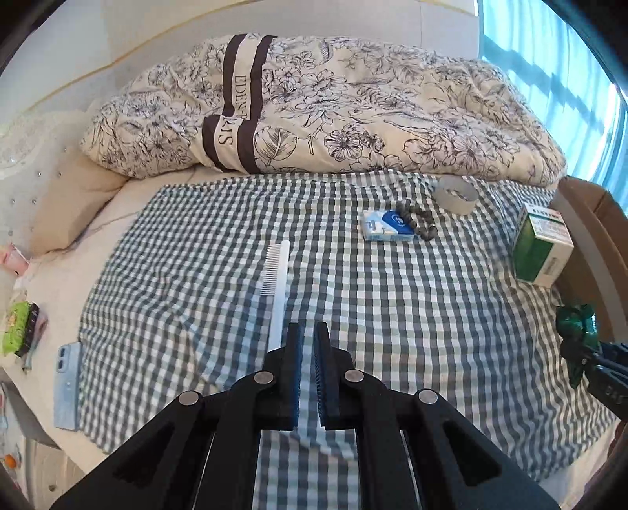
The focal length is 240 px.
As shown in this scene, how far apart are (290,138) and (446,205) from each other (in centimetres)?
31.7

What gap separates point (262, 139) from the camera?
431mm

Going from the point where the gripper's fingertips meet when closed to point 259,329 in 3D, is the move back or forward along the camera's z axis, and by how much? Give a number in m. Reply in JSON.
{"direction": "forward", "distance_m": 0.143}

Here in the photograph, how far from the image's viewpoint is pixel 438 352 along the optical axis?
0.224 metres

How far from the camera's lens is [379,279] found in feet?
0.971

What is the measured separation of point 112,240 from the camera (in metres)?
0.424

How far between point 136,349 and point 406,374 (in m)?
0.333

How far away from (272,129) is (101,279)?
1.496 ft

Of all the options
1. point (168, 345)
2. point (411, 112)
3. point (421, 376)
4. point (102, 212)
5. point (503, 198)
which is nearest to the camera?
point (421, 376)

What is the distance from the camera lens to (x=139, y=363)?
9.57 inches

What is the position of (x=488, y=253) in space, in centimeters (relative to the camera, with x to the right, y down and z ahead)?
(28.6, -2.4, 29.7)

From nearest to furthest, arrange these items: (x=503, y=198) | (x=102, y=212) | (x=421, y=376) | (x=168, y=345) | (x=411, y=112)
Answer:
(x=421, y=376), (x=168, y=345), (x=503, y=198), (x=411, y=112), (x=102, y=212)

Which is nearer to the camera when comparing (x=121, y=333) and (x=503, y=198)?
(x=121, y=333)

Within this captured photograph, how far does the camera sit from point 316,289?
29.8 centimetres

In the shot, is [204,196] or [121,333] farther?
[204,196]

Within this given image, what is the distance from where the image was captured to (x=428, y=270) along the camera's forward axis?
29.4cm

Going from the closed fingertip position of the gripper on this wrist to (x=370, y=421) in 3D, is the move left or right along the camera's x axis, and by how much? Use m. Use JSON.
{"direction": "right", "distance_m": 0.017}

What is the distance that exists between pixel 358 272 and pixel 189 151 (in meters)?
0.473

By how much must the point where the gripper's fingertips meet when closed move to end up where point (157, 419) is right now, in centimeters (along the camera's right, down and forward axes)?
(-3.9, 0.5, -8.5)

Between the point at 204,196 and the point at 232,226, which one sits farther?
the point at 204,196

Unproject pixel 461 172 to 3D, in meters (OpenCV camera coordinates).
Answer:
(0.332, -0.203, 0.405)

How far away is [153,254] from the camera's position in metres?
0.372

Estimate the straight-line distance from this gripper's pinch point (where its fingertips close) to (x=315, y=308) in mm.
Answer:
150

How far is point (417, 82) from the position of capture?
1.531ft

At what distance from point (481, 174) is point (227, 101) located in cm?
70.5

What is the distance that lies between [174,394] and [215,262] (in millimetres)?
198

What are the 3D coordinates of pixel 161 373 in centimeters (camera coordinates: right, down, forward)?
(-17.7, 12.9, 23.9)
